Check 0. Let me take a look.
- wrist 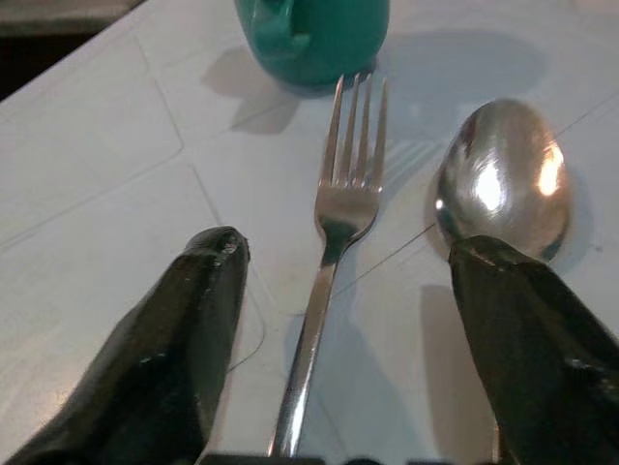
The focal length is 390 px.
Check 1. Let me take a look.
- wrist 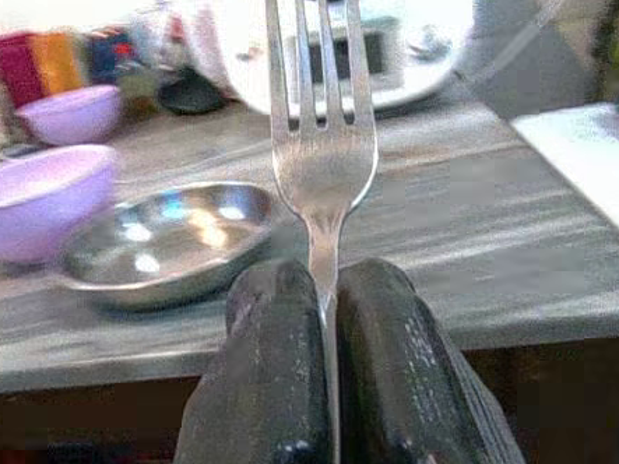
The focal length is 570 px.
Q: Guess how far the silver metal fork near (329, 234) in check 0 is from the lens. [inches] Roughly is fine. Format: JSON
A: {"value_in": 5}
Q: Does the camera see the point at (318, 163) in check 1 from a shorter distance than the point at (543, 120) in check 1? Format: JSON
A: {"value": true}
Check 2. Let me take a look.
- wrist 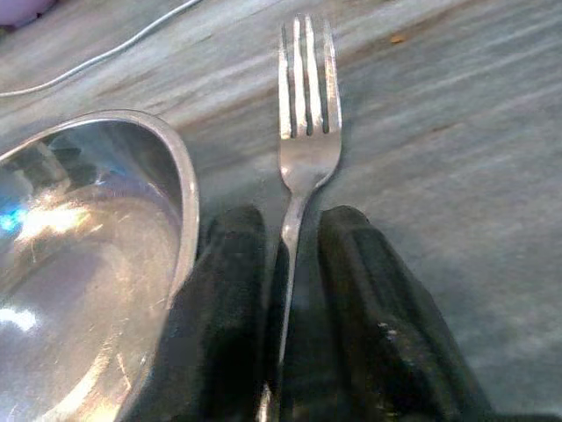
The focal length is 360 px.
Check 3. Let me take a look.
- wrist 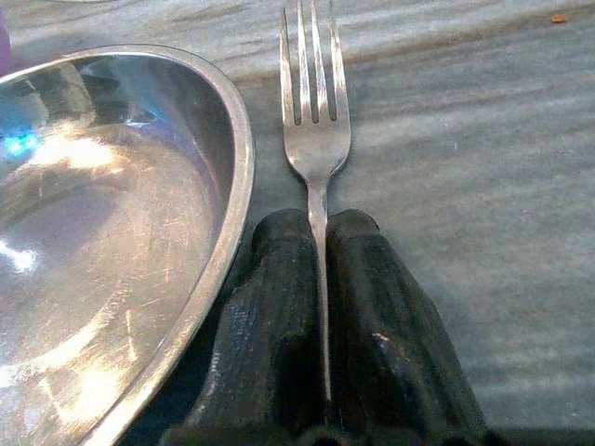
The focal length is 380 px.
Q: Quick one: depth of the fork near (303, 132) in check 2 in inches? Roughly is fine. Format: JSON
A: {"value_in": 5}
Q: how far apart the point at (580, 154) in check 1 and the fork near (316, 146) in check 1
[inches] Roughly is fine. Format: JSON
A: {"value_in": 15}
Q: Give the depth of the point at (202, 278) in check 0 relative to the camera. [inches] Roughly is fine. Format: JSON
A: {"value_in": 3}
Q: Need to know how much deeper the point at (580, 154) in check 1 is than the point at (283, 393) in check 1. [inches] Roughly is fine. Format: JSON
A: {"value_in": 16}
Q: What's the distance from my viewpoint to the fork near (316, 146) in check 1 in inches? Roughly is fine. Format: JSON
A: {"value_in": 5}
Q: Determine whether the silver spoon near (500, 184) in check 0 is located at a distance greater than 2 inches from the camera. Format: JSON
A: {"value": true}
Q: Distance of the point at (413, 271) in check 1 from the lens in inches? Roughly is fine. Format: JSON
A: {"value_in": 13}
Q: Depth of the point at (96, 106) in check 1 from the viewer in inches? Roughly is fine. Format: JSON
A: {"value_in": 29}
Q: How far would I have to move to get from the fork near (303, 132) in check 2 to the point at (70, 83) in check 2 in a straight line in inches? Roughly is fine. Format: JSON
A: {"value_in": 9}
